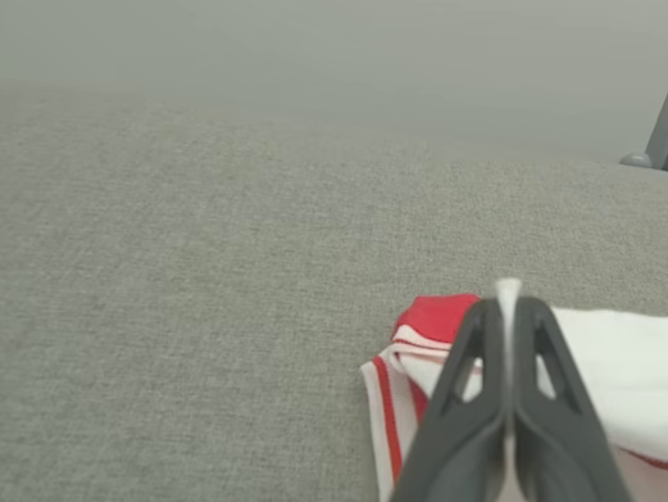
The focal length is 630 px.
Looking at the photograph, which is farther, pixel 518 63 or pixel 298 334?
pixel 518 63

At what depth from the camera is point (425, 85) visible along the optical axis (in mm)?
674

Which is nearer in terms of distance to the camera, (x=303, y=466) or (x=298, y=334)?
(x=303, y=466)

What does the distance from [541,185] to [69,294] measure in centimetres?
23.2

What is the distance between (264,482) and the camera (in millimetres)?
194

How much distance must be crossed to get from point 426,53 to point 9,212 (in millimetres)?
454

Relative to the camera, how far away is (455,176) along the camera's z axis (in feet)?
1.153

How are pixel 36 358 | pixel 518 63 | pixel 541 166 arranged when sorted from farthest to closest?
pixel 518 63
pixel 541 166
pixel 36 358

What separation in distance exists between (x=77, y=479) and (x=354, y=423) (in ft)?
0.253

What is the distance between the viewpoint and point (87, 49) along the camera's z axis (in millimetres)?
730

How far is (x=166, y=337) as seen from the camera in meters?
0.242

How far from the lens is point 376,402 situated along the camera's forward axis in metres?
0.214

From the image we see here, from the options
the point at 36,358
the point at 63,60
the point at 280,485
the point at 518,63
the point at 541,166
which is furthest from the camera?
the point at 63,60

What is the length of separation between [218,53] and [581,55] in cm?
37.1

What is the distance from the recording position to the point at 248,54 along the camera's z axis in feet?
2.285

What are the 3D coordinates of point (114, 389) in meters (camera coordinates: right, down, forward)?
(-0.066, 0.044, 0.224)

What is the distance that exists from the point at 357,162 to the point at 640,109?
1.417ft

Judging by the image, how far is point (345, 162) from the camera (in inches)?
14.21

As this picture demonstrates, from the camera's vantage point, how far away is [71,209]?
0.306 m

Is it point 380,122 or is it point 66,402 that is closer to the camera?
point 66,402

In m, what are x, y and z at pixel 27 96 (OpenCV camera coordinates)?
(-0.169, -0.088, 0.422)

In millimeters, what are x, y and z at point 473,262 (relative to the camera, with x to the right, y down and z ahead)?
(62, 5, 279)

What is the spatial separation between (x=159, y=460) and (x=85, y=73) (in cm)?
62.5
